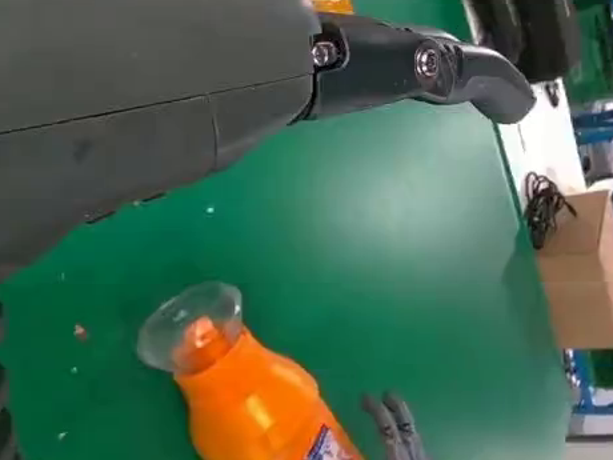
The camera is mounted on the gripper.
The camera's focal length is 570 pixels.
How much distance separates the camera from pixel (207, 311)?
34.7 cm
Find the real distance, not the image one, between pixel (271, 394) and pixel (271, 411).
1.0 cm
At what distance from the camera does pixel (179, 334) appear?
34.0 cm
